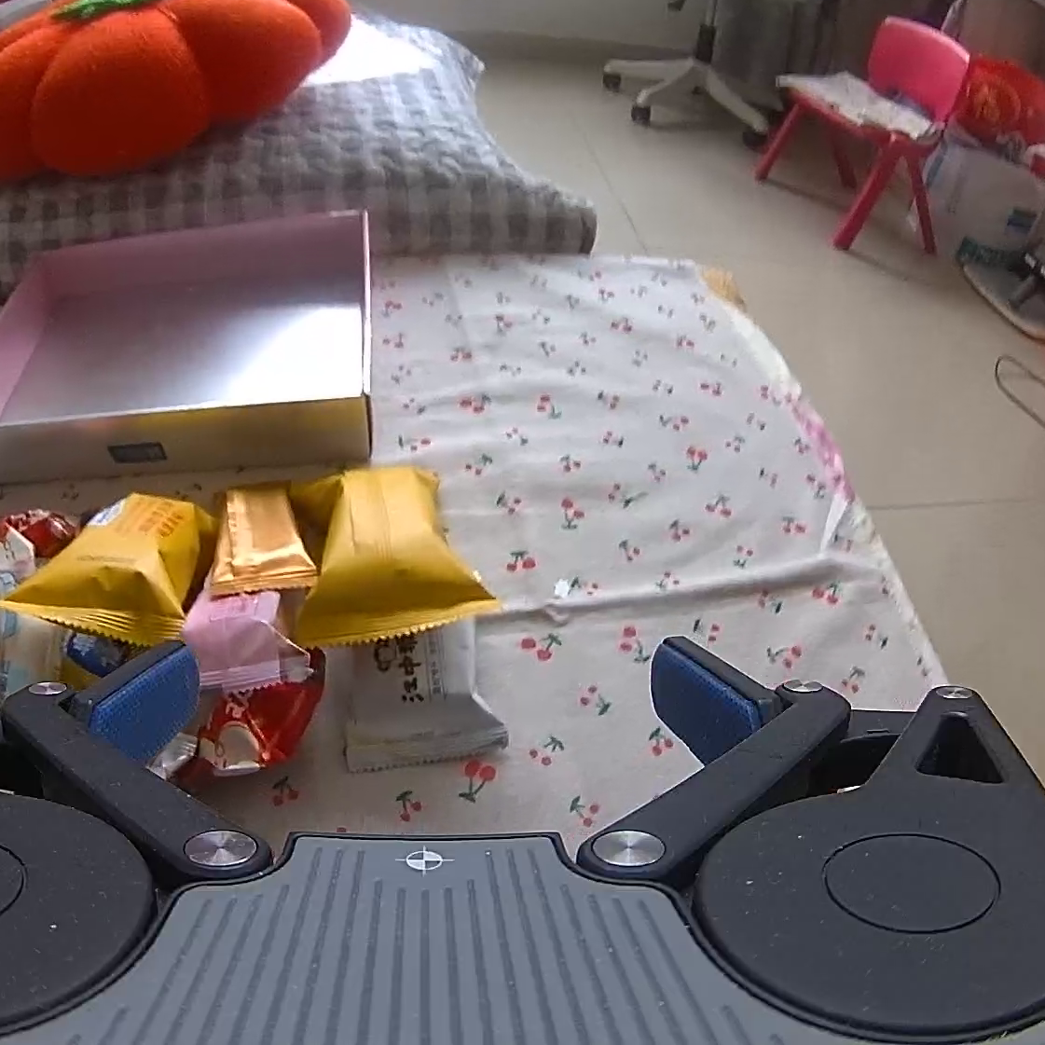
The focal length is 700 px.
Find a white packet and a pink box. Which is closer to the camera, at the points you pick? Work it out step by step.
White packet: pixel (417, 706), depth ≈ 25.0 cm
Pink box: pixel (194, 348), depth ≈ 40.9 cm
Compare the depths: 25.0 < 40.9
Answer: white packet
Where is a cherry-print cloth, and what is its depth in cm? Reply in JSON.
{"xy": [639, 474], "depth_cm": 34.3}
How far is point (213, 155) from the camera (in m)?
0.464
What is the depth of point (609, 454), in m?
0.352
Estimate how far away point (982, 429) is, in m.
0.803
